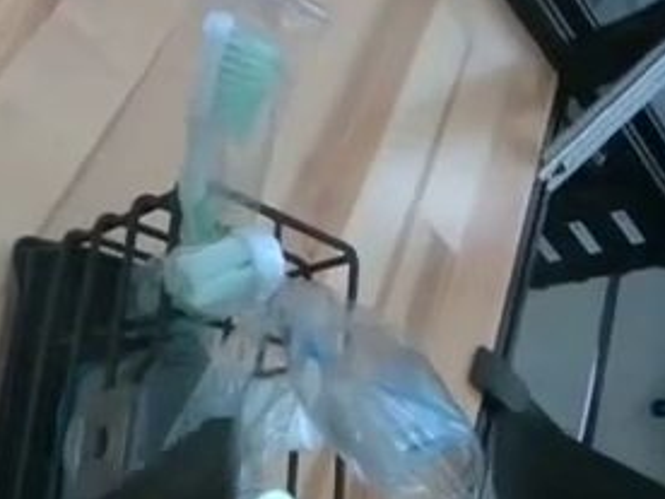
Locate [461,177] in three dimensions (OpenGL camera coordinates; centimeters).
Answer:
(8.3, 4.6, -51.2)

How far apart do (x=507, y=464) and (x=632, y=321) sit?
2.684m

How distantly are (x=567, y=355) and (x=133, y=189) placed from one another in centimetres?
210.0

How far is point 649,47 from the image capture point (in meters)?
0.598

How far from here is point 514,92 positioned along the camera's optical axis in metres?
0.589

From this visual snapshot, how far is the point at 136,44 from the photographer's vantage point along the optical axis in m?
0.346

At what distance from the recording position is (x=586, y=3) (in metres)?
0.656

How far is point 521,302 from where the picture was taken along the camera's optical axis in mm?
532

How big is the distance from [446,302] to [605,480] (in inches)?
15.41

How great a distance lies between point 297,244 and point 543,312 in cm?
191.9

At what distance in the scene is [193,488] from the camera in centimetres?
7.9

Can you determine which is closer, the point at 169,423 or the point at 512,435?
the point at 512,435

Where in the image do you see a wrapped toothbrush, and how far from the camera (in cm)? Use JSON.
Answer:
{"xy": [237, 90], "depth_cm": 16.3}

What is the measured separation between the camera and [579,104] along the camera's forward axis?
64.7 centimetres

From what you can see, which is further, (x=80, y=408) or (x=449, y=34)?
(x=449, y=34)

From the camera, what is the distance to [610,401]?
2376mm

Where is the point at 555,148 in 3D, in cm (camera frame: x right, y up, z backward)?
(16.6, 7.5, -59.3)

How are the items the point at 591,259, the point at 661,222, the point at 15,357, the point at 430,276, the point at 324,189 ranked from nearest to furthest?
the point at 15,357 → the point at 324,189 → the point at 430,276 → the point at 661,222 → the point at 591,259

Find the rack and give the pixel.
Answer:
(71, 406)
